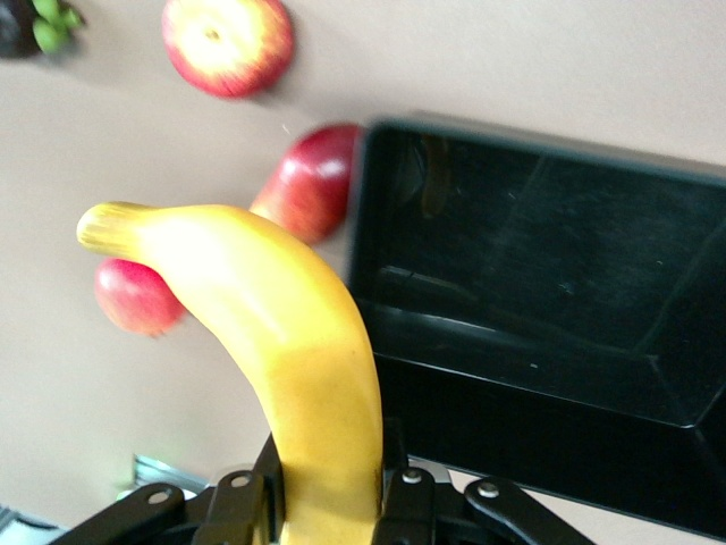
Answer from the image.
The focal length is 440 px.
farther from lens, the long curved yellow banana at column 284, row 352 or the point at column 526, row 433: The point at column 526, row 433
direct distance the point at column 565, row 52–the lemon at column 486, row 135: Not found
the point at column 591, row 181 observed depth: 307 mm
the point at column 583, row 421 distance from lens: 372 mm
